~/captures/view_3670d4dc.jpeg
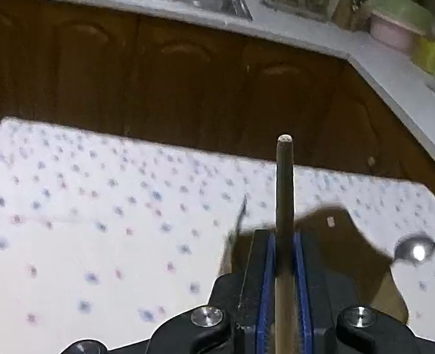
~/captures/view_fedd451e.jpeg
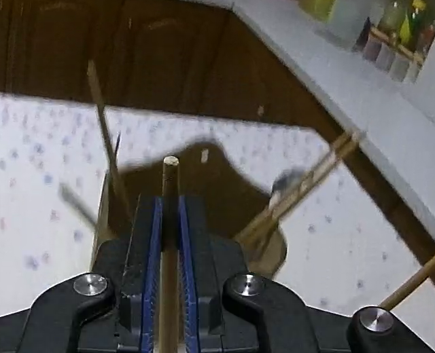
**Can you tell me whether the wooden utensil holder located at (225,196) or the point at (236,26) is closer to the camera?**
wooden utensil holder located at (225,196)

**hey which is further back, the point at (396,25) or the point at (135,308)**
point at (396,25)

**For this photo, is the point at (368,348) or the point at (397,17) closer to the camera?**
point at (368,348)

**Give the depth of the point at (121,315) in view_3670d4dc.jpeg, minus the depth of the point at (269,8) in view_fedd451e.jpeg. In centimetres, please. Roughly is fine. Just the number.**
-100

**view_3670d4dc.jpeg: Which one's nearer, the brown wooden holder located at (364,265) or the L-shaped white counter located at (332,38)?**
brown wooden holder

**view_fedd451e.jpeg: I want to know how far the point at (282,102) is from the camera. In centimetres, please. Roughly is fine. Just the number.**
103

